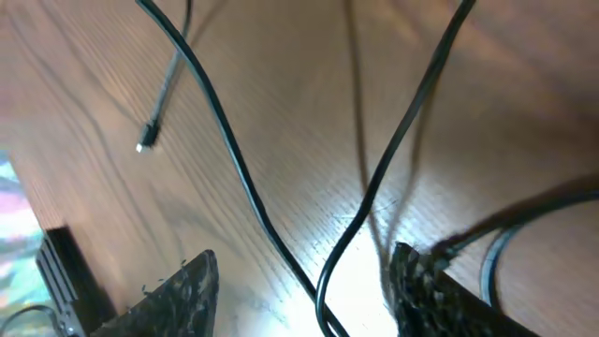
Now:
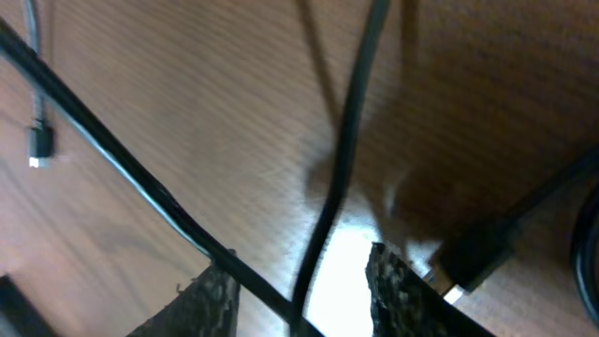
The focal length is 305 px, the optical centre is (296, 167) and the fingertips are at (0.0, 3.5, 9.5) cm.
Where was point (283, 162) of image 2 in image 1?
[327, 188]
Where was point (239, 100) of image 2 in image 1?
[308, 144]
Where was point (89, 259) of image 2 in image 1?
[153, 228]
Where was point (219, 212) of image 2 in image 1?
[274, 213]
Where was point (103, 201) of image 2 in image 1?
[183, 187]
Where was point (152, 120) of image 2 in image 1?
[243, 141]
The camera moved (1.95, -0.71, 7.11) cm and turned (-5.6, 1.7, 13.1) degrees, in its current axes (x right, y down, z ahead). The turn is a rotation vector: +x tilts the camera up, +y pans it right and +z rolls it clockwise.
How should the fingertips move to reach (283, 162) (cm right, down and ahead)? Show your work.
Same point in image 1: (327, 188)
Lens distortion: small
Without the rotation = (327, 188) rotated by (5.6, -1.7, -13.1) degrees = (318, 152)
Shift in x = 318 - 283 = 35 px
Pixels from centre = 318 - 296 = 22 px
Depth = (focal length · move right - pixels from centre · move ahead) / shift = (305 · 1.95 - 22 · 7.11) / 35 = (594.75 - 156.42) / 35 = 438.33 / 35 = 12.5 cm
Right of the camera = (x - centre x) · depth / focal length = (283 - 296) · 12.5 / 305 = -0.5 cm
Down from the camera = (y - centre y) · depth / focal length = (162 - 167) · 12.5 / 305 = -0.2 cm
Offset = (right, down, depth) - fingertips = (-0.5, -0.2, 12.5) - (0.0, 3.5, 9.5) = (-0.5, -3.7, 3.0) cm
Between the fingers? no
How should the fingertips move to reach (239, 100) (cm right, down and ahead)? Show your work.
Same point in image 1: (308, 144)
Lens distortion: small
Without the rotation = (308, 144) rotated by (5.6, -1.7, -13.1) degrees = (290, 113)
Shift in x = 290 - 239 = 51 px
Pixels from centre = 290 - 296 = -6 px
Depth = (focal length · move right - pixels from centre · move ahead) / shift = (305 · 1.95 - (-6) · 7.11) / 51 = (594.75 - (-42.66)) / 51 = 637.41 / 51 = 12.5 cm
Right of the camera = (x - centre x) · depth / focal length = (239 - 296) · 12.5 / 305 = -2.3 cm
Down from the camera = (y - centre y) · depth / focal length = (100 - 167) · 12.5 / 305 = -2.7 cm
Offset = (right, down, depth) - fingertips = (-2.3, -2.7, 12.5) - (0.0, 3.5, 9.5) = (-2.3, -6.2, 3.0) cm
Between the fingers? no
